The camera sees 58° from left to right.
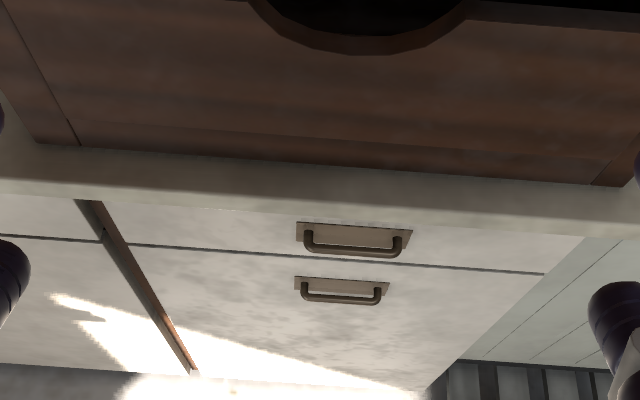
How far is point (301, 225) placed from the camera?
1.859 ft

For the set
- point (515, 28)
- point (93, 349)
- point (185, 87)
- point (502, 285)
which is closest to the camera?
point (515, 28)

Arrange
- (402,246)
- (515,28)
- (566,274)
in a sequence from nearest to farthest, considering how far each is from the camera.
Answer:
(515,28) < (402,246) < (566,274)

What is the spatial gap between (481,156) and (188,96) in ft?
0.787

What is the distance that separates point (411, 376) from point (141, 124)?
2.708 ft

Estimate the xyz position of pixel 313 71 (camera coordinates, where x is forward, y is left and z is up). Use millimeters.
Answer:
(387, 4, 87)

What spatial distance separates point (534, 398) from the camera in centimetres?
127.5

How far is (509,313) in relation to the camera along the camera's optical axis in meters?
0.881

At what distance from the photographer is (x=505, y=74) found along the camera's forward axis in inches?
14.94

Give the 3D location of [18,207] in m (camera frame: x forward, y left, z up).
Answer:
(0.572, 0.301, -0.007)

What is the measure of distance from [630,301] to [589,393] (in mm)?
1260

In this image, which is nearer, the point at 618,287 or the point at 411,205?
the point at 618,287

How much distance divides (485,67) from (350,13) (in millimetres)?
179

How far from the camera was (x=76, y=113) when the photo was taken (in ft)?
1.455

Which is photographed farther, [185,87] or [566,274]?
[566,274]

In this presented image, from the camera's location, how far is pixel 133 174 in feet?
1.597

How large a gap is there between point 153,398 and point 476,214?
0.986 m

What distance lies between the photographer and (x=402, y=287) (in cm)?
70.2

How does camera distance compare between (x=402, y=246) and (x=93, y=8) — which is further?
(x=402, y=246)

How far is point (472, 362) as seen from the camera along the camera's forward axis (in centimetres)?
115.2

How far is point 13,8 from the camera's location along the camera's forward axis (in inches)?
13.91

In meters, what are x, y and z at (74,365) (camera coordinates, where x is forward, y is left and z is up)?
(1.191, 0.511, -0.345)

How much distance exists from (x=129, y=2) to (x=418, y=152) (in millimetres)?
248
